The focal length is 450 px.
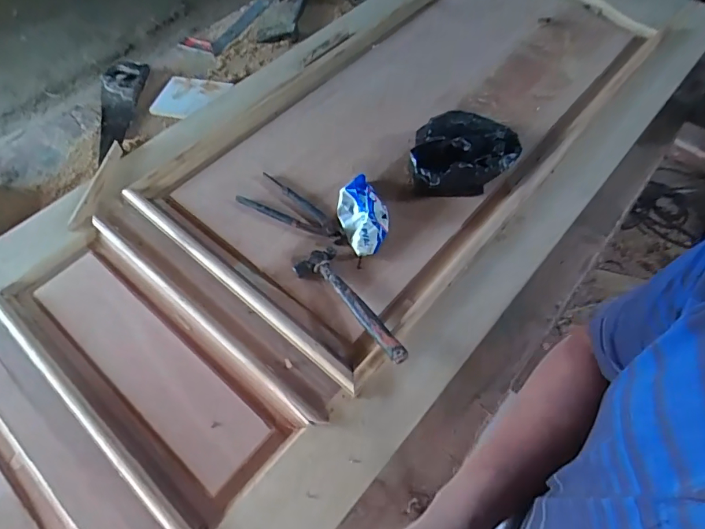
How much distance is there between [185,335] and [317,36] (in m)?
0.809

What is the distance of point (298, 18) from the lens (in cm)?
134.7

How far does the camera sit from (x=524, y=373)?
75.6 centimetres

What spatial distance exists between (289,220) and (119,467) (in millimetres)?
461

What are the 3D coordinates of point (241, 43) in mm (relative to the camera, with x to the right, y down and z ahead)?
(-329, -655, 1336)

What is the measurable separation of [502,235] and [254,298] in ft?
1.458

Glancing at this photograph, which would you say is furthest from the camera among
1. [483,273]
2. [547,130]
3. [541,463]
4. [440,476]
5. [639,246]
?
[639,246]

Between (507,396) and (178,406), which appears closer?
(178,406)

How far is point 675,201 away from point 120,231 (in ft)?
7.491

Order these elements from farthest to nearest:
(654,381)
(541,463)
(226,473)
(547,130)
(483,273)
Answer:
(547,130) > (483,273) > (226,473) > (541,463) > (654,381)

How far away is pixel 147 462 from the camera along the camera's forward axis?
60.9 cm

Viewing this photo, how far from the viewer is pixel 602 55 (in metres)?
1.092

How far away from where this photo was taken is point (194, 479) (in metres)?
0.610

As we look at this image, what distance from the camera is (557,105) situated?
1001mm

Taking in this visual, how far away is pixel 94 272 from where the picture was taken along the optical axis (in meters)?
0.787

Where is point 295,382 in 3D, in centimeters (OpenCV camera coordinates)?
(-8.3, 17.3, 66.2)

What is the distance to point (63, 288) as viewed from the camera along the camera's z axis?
2.518 feet

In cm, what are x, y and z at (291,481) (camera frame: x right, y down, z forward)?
(-7.9, 28.3, 58.9)

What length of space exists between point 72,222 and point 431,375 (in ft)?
2.319

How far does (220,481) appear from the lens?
608mm

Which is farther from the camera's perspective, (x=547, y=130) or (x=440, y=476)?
(x=547, y=130)

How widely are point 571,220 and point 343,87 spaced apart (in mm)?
583

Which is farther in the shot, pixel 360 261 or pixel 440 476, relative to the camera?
pixel 360 261
